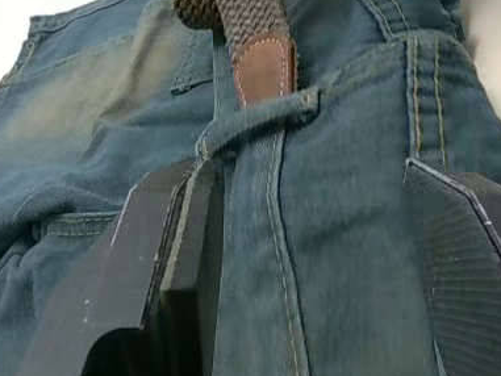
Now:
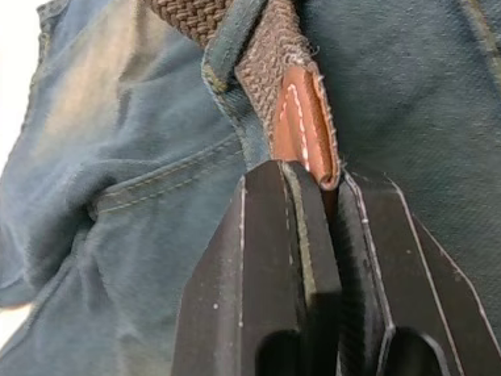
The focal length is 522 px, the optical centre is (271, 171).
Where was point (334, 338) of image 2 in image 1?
on the gripper
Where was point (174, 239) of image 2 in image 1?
hidden
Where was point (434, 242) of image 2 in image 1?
on the gripper
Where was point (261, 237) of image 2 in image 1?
on the gripper
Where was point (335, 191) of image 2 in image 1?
on the gripper
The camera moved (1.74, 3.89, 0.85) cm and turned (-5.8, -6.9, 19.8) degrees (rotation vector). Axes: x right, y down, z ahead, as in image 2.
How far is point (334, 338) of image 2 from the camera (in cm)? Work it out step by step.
In image 1: it moves with the camera, so can't triangulate
Estimated depth: about 6.4 cm
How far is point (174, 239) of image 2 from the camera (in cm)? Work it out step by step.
In image 1: hidden, so can't triangulate
Estimated depth: about 21.0 cm
